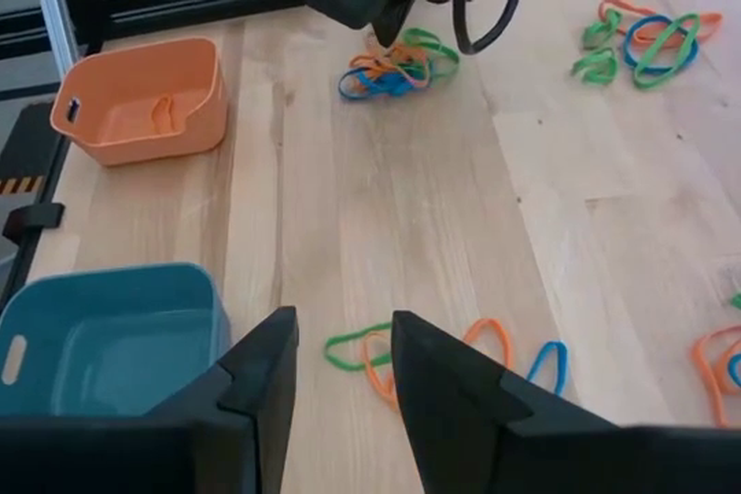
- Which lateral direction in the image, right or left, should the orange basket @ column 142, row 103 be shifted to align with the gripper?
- right
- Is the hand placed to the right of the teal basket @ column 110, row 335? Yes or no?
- yes
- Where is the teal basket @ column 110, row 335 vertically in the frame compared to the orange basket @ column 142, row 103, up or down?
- down
